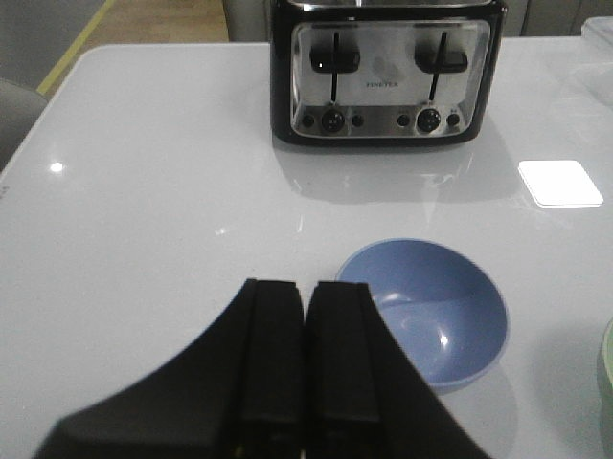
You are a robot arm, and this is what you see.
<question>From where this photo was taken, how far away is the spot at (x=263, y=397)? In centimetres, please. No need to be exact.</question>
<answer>It's 8 cm away.</answer>
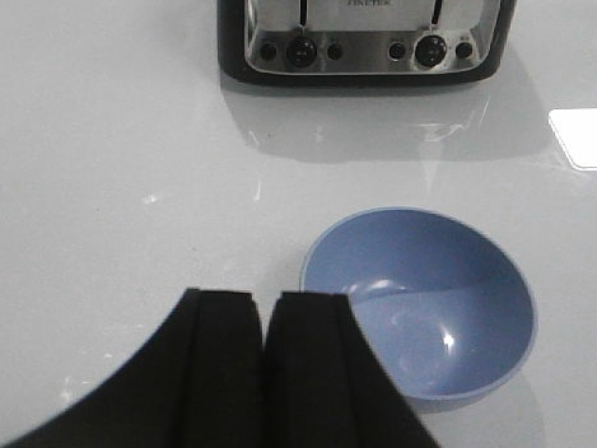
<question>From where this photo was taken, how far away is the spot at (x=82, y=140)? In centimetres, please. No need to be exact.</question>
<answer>It's 54 cm away.</answer>
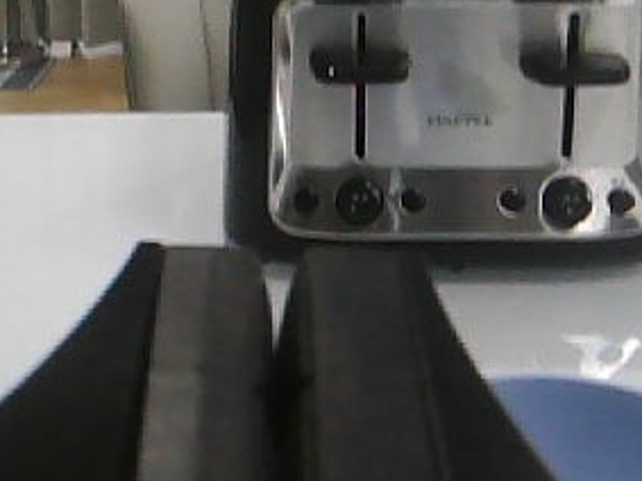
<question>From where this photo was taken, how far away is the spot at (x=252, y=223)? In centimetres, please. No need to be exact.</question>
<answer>It's 64 cm away.</answer>
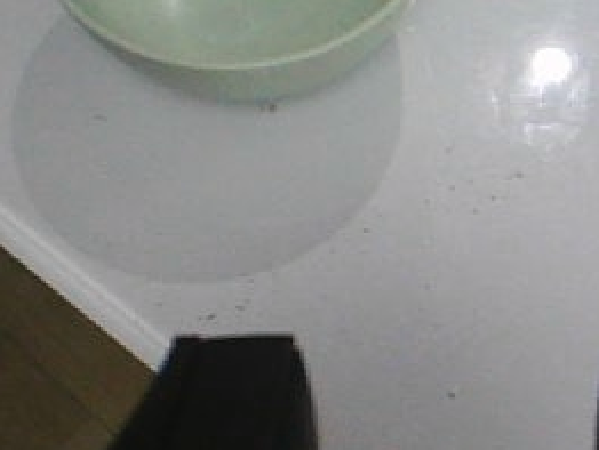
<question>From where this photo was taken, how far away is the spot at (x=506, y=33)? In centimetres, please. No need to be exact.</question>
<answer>It's 41 cm away.</answer>
